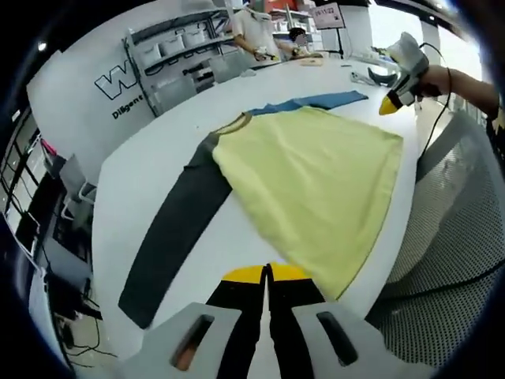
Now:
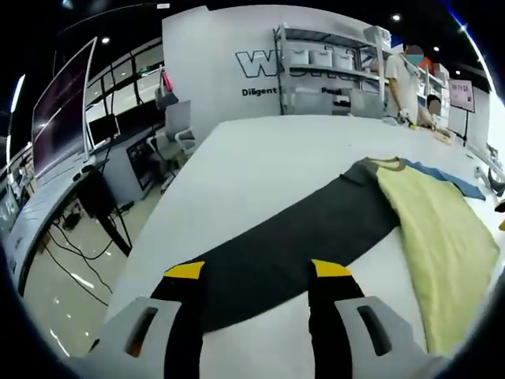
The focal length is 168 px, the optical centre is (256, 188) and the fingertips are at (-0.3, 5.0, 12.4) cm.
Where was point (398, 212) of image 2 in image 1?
[227, 175]
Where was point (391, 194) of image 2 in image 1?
[220, 160]
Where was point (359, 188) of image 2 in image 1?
[199, 169]
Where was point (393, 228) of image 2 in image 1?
[230, 191]
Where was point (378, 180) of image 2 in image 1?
[212, 152]
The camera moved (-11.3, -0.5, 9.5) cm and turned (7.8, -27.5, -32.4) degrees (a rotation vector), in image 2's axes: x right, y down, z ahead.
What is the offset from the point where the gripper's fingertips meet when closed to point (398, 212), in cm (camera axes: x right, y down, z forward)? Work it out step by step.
Same point in image 1: (227, 175)
Lens distortion: too large to triangulate
Depth by eye: about 17.1 cm
Right of the camera: about 20.0 cm
Down from the camera: about 3.2 cm
Offset = (right, down, depth) - fingertips = (20.0, 3.2, 17.1) - (-0.3, 5.0, 12.4) = (20.3, -1.8, 4.7) cm
Between the fingers? no
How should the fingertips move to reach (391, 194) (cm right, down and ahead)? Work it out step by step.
Same point in image 1: (220, 160)
Lens distortion: too large to triangulate
Depth by eye: about 20.3 cm
Right of the camera: about 21.5 cm
Down from the camera: about 0.9 cm
Offset = (right, down, depth) - fingertips = (21.5, 0.9, 20.3) - (-0.3, 5.0, 12.4) = (21.8, -4.1, 7.9) cm
Between the fingers? no
